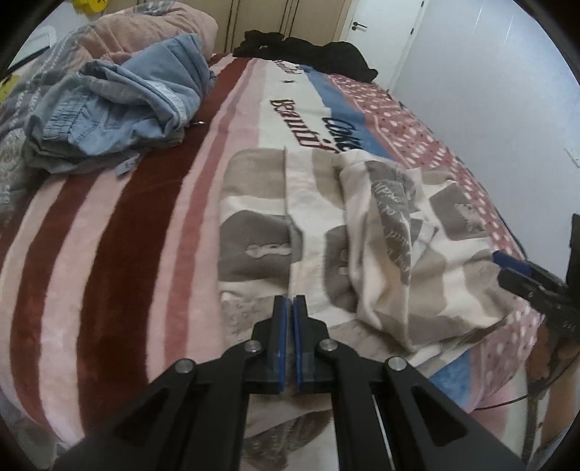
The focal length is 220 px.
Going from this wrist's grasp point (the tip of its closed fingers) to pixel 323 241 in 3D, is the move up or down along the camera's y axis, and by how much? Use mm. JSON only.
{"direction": "up", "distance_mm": 37}

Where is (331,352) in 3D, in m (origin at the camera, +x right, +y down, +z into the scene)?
(0.016, 0.039, 0.073)

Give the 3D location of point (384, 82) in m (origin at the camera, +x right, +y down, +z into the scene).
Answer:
(1.197, -2.029, 2.045)

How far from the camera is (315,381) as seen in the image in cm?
6.3

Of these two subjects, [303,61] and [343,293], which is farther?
[303,61]

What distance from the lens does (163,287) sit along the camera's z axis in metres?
0.14

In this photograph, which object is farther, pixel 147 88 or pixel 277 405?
pixel 147 88

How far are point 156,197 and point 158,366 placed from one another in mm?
156

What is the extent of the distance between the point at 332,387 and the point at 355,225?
11.4cm

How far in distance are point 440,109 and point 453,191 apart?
2203 mm

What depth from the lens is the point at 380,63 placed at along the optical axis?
1827 mm

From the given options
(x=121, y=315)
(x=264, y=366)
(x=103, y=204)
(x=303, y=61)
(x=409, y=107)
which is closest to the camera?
(x=264, y=366)

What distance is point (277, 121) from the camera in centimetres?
33.0

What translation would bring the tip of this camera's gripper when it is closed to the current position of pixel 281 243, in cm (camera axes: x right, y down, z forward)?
(-0.4, -3.5, 2.3)

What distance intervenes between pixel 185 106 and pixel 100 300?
251mm

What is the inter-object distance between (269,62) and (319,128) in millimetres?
662

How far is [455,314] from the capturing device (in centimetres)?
12.8

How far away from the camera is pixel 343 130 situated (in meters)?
0.35

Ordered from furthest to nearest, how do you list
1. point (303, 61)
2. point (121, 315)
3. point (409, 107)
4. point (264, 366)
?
point (409, 107) > point (303, 61) > point (121, 315) > point (264, 366)

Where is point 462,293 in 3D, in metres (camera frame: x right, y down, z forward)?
(0.145, 0.041, 0.141)

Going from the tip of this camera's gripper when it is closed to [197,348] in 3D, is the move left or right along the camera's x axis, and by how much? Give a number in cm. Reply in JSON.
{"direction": "left", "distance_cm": 6.1}

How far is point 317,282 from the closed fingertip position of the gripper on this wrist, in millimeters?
23

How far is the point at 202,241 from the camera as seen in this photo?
0.17 metres

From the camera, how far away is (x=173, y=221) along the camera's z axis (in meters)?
0.18

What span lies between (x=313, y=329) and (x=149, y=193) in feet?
0.67

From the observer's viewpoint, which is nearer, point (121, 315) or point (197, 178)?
point (121, 315)

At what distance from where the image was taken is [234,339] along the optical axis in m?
0.12
